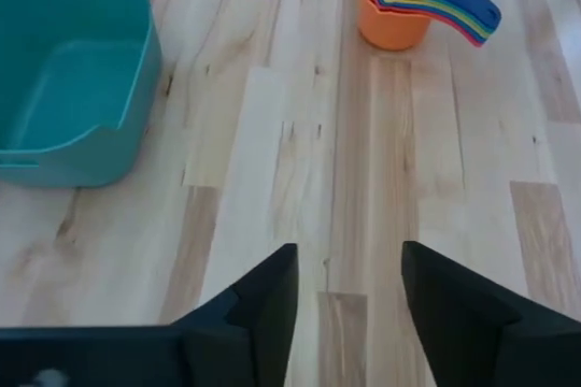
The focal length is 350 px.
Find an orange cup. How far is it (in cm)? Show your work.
Position in the image: (394, 31)
Opposite edges: (359, 19), (423, 37)
Size in the image = √((423 - 359)² + (37 - 19)²) = 66 px
Physical size ≈ 7.3 cm
Distance from the camera = focal length × physical size / size in the image = 350 × 7.3 / 66 = 38.7 cm
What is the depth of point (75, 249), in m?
0.29
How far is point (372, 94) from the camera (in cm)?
36.7
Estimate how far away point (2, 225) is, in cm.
29.5
